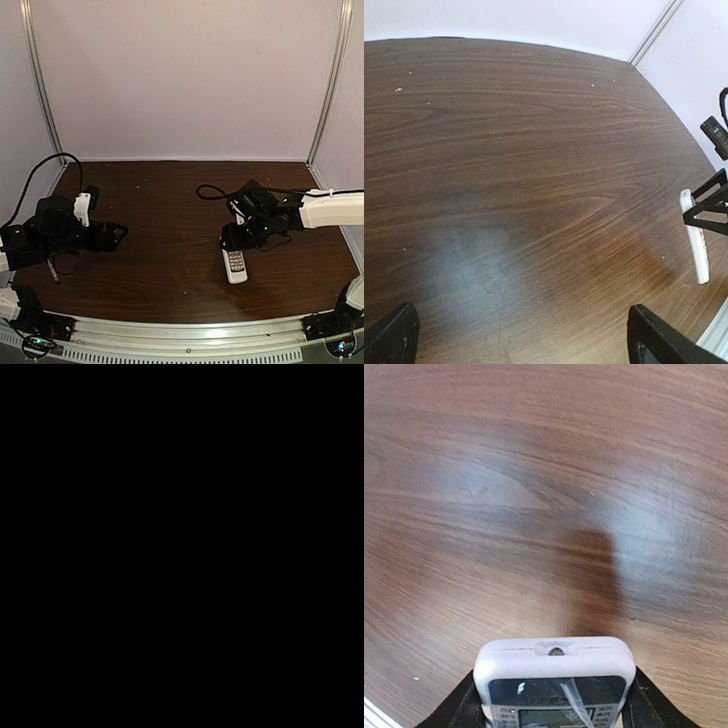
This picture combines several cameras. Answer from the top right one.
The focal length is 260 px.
how far forward must the claw go to be level with the remote control at pixel column 698, row 247
=> 16.0 centimetres along the approach axis.
left or right to line up w/ the remote control at pixel column 698, row 247?
=> Hmm, right.
